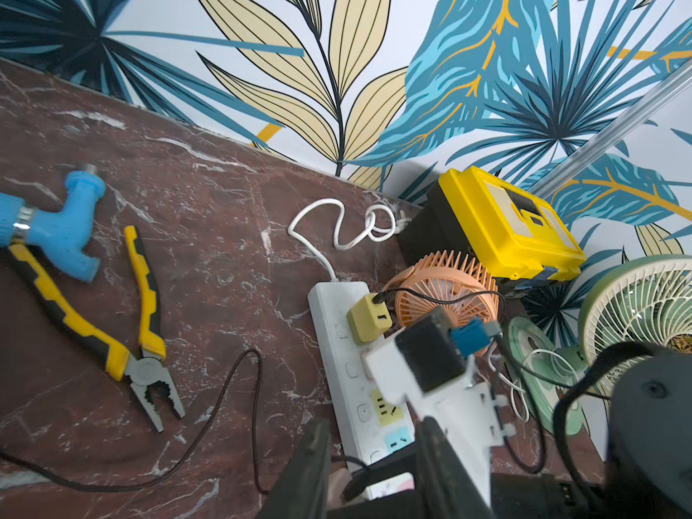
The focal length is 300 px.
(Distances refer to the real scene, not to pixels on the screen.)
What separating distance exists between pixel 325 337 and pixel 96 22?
405 mm

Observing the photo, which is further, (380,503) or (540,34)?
(540,34)

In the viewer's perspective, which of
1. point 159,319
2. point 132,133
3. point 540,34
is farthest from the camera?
point 540,34

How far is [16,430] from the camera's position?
21.5 cm

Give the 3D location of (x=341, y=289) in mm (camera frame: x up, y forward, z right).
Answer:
(-36, 386, -4)

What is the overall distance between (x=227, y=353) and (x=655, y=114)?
920 millimetres

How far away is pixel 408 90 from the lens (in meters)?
0.489

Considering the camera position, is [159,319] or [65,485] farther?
[159,319]

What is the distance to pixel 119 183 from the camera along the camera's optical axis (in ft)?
1.109

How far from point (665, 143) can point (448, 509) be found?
0.881 metres

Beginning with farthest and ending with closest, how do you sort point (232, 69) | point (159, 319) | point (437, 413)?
point (232, 69) > point (159, 319) > point (437, 413)

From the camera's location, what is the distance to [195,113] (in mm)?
450

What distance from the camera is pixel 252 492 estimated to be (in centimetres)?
26.0

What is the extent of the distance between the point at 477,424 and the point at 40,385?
0.949ft

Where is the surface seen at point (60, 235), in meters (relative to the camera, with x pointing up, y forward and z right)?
(0.018, 0.262, -0.225)

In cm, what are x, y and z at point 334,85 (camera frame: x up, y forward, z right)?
(24.4, 45.9, -1.5)

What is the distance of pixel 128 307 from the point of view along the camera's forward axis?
0.929 ft

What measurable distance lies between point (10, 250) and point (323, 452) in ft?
0.976

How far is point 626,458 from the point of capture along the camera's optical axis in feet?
0.287

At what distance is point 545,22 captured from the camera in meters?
0.448

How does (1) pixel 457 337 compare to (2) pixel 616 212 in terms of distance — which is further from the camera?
(2) pixel 616 212

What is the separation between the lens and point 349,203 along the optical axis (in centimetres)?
54.4

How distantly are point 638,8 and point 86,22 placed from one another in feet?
2.577
